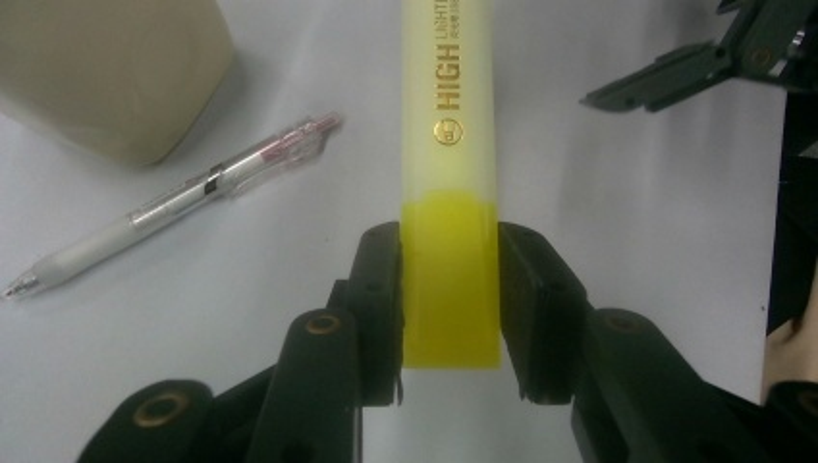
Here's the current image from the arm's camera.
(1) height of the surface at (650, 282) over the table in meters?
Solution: About 0.000 m
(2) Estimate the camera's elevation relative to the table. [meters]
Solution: About 0.176 m
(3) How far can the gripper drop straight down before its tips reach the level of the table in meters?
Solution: About 0.066 m
